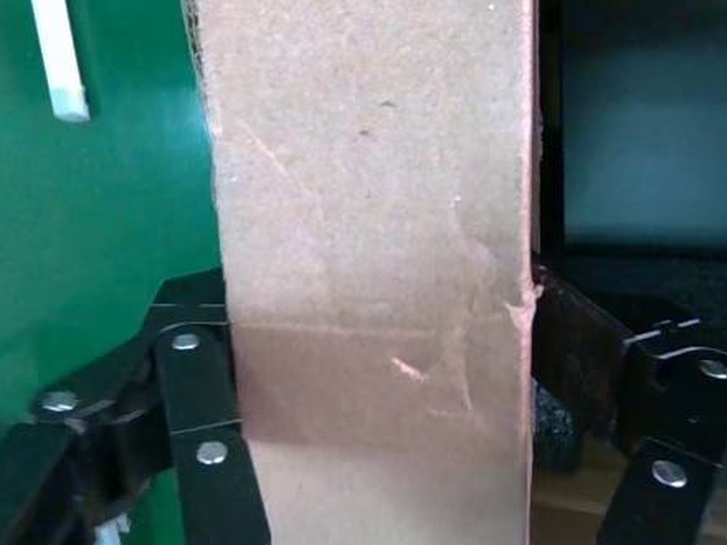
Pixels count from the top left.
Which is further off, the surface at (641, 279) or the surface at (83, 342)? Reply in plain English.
Checking the surface at (641, 279) against the surface at (83, 342), the farther from the camera turns out to be the surface at (83, 342).
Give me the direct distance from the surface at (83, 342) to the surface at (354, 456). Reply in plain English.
The surface at (83, 342) and the surface at (354, 456) are 160.1 cm apart.
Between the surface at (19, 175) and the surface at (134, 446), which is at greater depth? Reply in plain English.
For the surface at (19, 175) versus the surface at (134, 446), the deeper object is the surface at (19, 175).
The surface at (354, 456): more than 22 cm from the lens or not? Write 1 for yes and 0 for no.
0
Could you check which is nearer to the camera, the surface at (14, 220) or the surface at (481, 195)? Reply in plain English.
In the comparison between the surface at (14, 220) and the surface at (481, 195), the closer to the camera is the surface at (481, 195).
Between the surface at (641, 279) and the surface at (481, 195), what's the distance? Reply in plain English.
The surface at (641, 279) and the surface at (481, 195) sit about 28.1 cm from each other.
